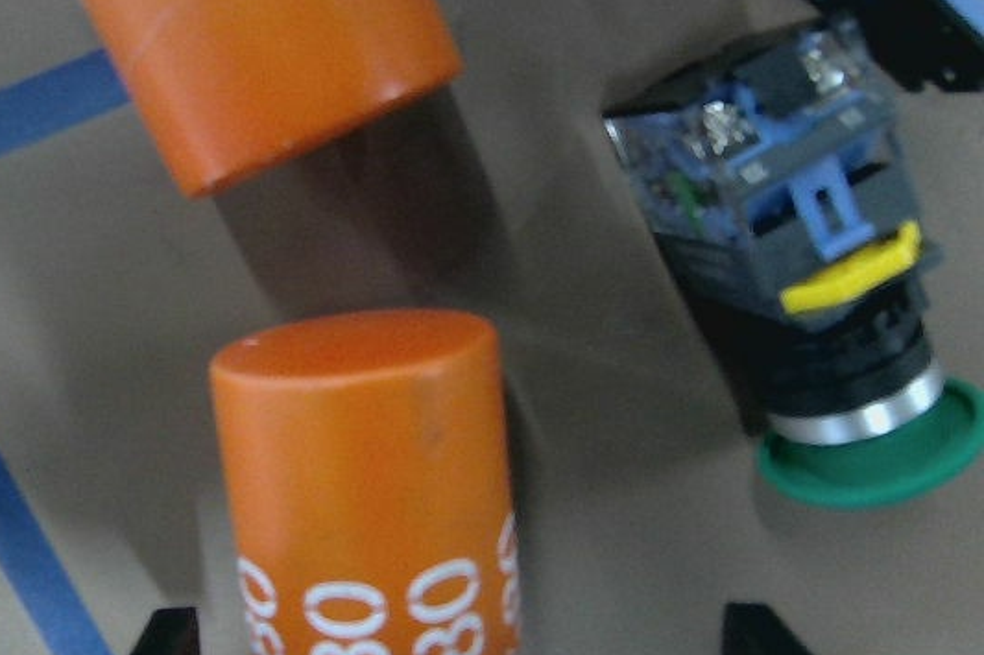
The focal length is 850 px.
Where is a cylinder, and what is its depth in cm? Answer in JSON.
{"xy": [362, 417], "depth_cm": 11.5}
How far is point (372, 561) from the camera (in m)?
0.119
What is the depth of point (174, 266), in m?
0.151
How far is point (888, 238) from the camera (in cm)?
13.1
